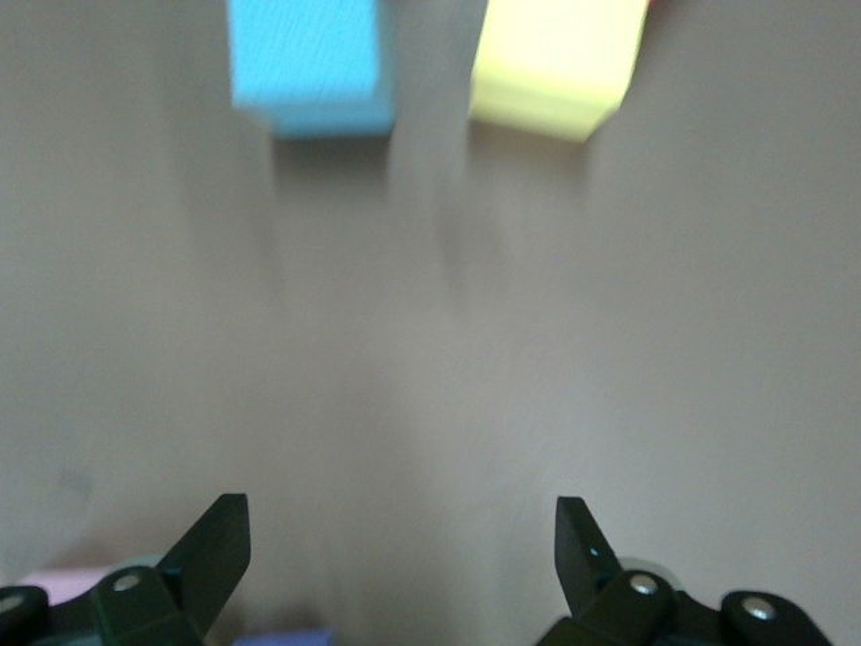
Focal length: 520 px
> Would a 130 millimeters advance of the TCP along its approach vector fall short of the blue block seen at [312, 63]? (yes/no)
No.
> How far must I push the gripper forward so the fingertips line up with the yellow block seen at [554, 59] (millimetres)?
60 millimeters.
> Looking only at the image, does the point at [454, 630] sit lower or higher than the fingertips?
Lower.
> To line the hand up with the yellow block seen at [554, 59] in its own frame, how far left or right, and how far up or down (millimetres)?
Right 59 millimeters / up 166 millimeters.
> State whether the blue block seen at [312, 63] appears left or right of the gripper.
Left.
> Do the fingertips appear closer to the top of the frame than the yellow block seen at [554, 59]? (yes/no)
No.
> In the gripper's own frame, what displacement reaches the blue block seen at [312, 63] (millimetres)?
Left 39 millimeters / up 165 millimeters / forward 61 millimeters.
